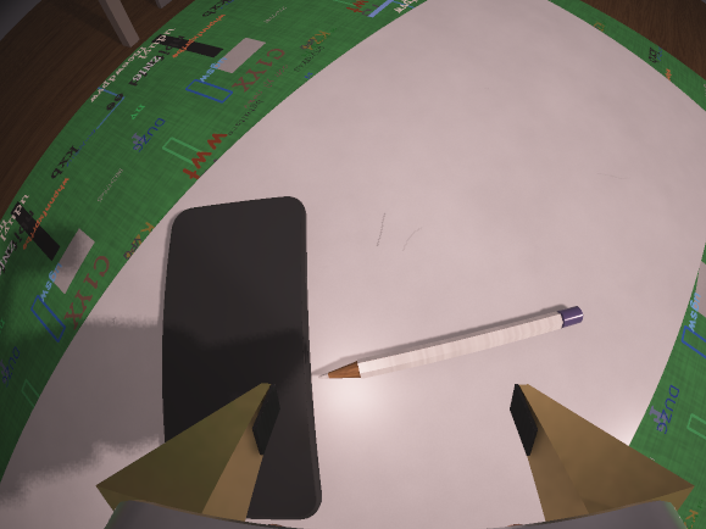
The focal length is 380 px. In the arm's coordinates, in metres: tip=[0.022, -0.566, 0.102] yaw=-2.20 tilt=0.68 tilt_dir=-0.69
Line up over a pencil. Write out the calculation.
Pencil: at (457, 345)
Where the gripper would land, going straight down: (387, 398)
Offset right in the image ~ 0.032 m
Offset up in the image ~ 0.024 m
Image right, in the arm's axes = (cos(yaw), sin(yaw)) = (cos(-2.20), sin(-2.20)) = (-0.589, -0.808)
Image up, in the arm's axes = (-sin(yaw), cos(yaw)) = (0.808, -0.589)
Move = offset right * image right + offset up * image up = 0.032 * (-0.589, -0.808) + 0.024 * (0.808, -0.589) = (0.001, -0.040) m
New position = tip + move = (0.022, -0.566) + (0.001, -0.040) = (0.023, -0.606) m
Distance to move = sqrt(0.001**2 + (-0.040)**2) = 0.040 m
Lined up to begin with (within 0.02 m)? 0.040 >= 0.02, so no
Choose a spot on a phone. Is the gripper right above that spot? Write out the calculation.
Phone: at (244, 337)
Where the gripper would land, going straight down: (387, 398)
Offset right in the image ~ -0.067 m
Offset up in the image ~ 0.026 m
Image right, in the arm's axes = (cos(yaw), sin(yaw)) = (cos(-2.20), sin(-2.20)) = (-0.589, -0.808)
Image up, in the arm's axes = (-sin(yaw), cos(yaw)) = (0.808, -0.589)
Move = offset right * image right + offset up * image up = -0.067 * (-0.589, -0.808) + 0.026 * (0.808, -0.589) = (0.060, 0.039) m
New position = tip + move = (0.022, -0.566) + (0.060, 0.039) = (0.082, -0.527) m
Distance to move = sqrt(0.060**2 + 0.039**2) = 0.072 m
Lined up (within 0.02 m)? 0.072 >= 0.02, so no
